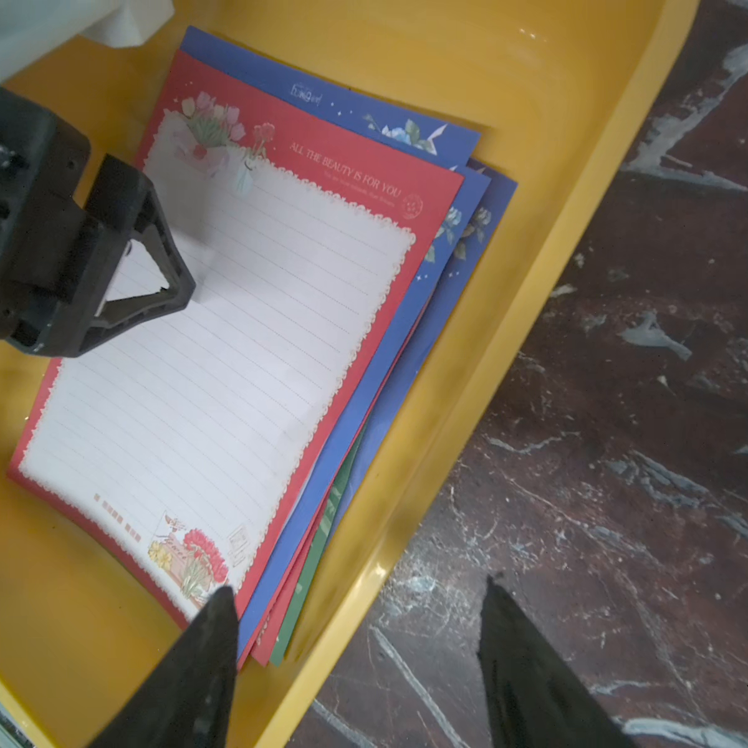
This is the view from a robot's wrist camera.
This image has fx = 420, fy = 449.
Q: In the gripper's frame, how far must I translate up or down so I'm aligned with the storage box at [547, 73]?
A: Up by 0.112 m
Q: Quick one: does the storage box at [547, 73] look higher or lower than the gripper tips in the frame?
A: Higher
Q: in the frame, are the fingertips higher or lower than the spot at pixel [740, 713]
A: Higher
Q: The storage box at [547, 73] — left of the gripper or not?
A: Nope
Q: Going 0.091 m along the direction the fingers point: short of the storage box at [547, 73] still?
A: Yep
